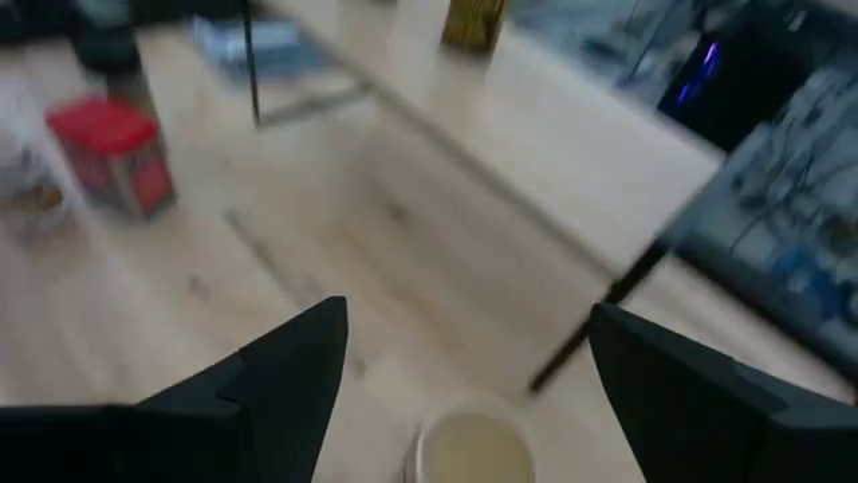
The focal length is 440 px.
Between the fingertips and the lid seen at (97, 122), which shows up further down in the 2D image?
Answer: the fingertips
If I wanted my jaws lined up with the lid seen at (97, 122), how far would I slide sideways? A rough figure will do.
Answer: 10 in left
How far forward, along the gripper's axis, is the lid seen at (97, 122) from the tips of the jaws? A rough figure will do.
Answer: approx. 9 in
